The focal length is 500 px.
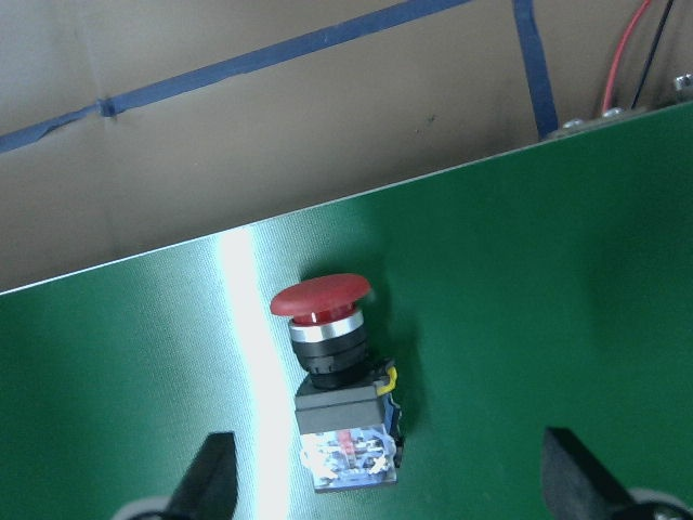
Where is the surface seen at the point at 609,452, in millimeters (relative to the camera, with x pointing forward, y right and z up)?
(196, 101, -77)

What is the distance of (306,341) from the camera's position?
192 millimetres

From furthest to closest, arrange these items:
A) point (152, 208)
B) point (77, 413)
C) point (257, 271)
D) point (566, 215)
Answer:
1. point (152, 208)
2. point (77, 413)
3. point (257, 271)
4. point (566, 215)

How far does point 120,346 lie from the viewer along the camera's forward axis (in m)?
0.233

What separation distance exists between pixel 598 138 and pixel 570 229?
1.37 inches

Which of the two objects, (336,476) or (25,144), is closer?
(336,476)

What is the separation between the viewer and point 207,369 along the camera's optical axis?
22.6 cm

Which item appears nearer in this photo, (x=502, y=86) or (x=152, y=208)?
(x=502, y=86)

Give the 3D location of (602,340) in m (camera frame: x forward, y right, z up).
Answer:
(0.194, 0.097, -0.033)

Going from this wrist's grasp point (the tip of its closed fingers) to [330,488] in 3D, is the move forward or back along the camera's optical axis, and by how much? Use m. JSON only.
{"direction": "forward", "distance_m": 0.035}

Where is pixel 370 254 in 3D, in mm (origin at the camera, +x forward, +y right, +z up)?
(206, 7, 1)

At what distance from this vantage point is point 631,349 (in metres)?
0.192

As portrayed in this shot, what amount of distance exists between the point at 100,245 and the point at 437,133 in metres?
0.213

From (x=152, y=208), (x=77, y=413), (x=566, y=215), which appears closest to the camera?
(x=566, y=215)

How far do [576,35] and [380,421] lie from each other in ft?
0.680

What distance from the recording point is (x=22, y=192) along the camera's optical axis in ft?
1.030

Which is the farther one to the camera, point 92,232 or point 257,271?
point 92,232

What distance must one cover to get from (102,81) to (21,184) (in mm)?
85

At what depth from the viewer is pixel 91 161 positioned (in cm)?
30.3

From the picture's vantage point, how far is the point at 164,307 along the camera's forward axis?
0.227 meters

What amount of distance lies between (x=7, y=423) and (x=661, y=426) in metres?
0.299

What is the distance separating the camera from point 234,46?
280 mm

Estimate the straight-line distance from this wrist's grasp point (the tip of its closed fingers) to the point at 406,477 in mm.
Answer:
64

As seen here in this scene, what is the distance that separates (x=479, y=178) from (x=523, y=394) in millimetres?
88

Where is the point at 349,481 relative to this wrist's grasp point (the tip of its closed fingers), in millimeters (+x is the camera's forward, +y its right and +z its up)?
(33, -12, -26)

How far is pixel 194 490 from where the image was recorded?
0.113 m

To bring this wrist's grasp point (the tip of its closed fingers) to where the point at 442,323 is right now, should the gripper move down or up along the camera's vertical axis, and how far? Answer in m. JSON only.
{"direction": "up", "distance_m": 0.033}
